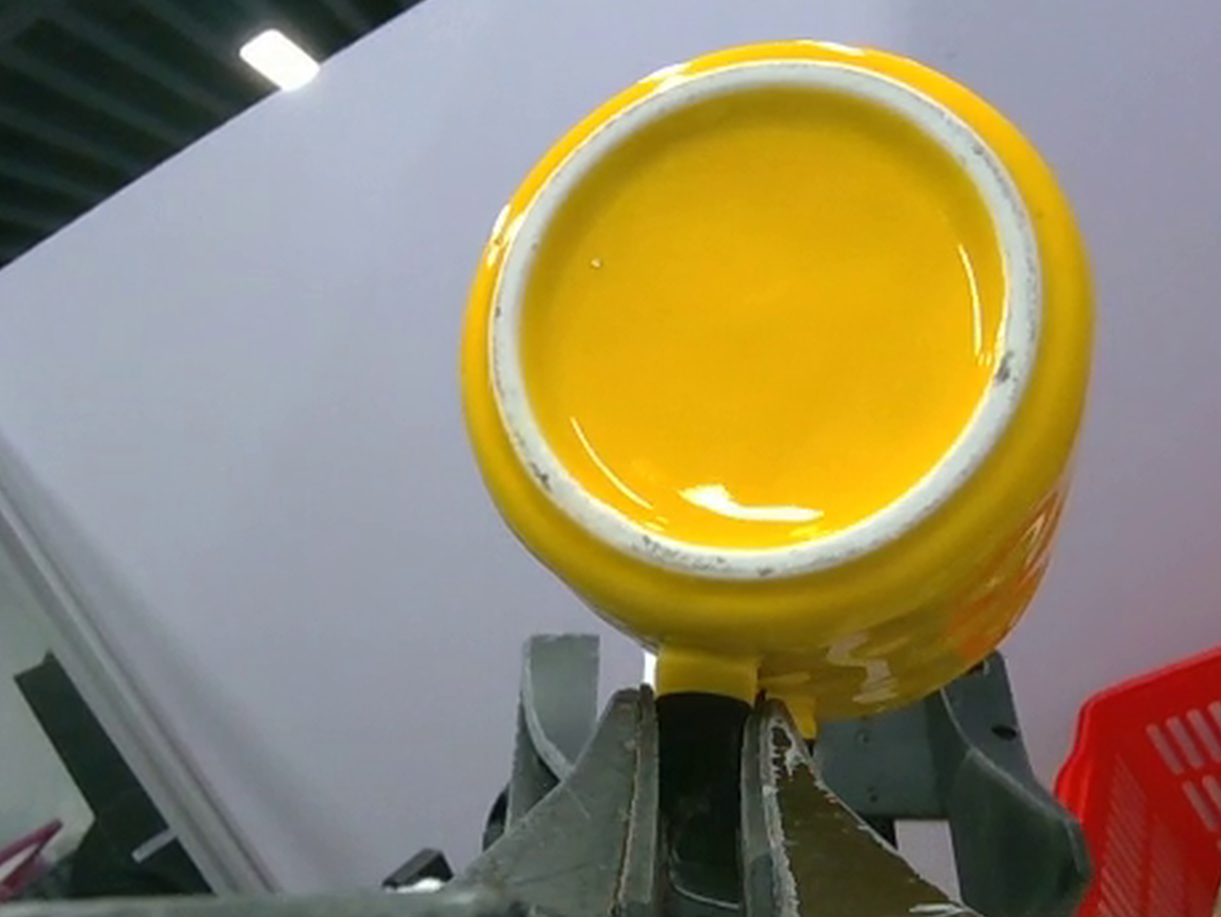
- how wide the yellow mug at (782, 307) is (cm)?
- 7.4 cm
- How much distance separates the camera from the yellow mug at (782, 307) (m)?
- 0.124 m
